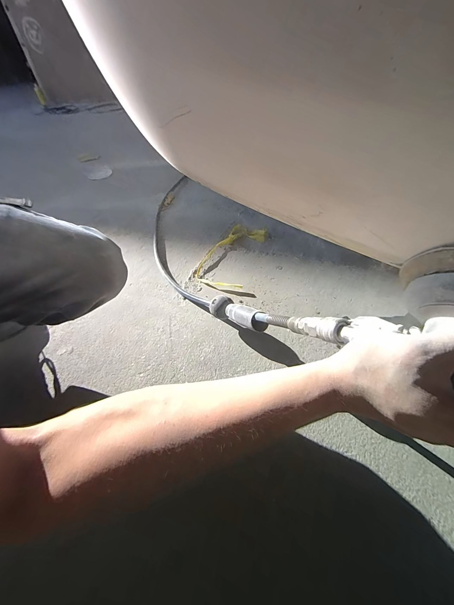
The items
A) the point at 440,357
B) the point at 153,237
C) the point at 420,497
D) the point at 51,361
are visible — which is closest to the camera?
the point at 440,357

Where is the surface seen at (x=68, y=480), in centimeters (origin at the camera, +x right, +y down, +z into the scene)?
(-11.1, 12.5, 18.2)

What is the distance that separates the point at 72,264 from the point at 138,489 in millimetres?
324

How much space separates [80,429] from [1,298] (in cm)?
21.7

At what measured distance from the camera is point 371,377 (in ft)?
0.57

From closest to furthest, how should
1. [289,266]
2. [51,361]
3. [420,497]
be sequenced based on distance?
[420,497] → [51,361] → [289,266]

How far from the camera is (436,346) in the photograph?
0.505ft

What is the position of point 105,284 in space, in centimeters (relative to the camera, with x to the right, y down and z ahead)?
(-17.1, -2.5, 36.5)

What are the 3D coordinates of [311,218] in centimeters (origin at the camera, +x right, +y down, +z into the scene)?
(7.3, -7.2, 22.3)

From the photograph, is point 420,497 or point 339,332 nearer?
point 339,332

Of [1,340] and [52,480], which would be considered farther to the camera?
[1,340]

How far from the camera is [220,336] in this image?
0.52 m

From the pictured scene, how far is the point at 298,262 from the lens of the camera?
66.7 cm

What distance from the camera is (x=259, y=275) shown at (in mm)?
633

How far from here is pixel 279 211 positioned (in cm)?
24.4

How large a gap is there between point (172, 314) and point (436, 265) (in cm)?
47.6

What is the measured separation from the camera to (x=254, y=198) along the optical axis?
0.25 meters

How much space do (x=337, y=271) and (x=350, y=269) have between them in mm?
30

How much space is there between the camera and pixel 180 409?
20.7cm

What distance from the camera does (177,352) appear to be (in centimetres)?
49.7

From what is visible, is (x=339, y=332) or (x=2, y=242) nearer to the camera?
(x=339, y=332)

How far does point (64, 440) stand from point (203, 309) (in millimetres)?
392

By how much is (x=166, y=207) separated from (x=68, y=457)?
878 mm
